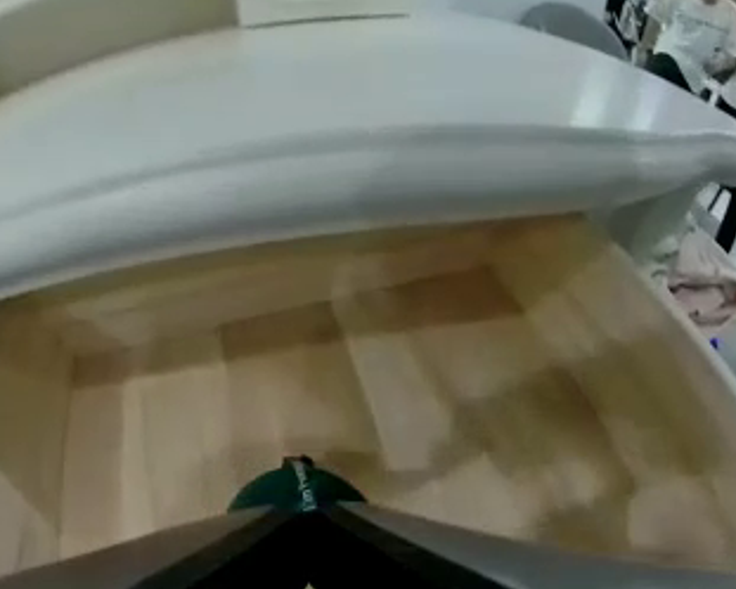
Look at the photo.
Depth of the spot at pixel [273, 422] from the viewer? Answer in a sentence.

The z-distance from the camera to the spot at pixel [273, 422] is 6.4 inches.

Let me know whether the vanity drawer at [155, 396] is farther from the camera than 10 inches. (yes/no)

no

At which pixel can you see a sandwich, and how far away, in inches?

I can't spot any sandwich.

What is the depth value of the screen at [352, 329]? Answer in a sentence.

This photo doesn't show any screen.

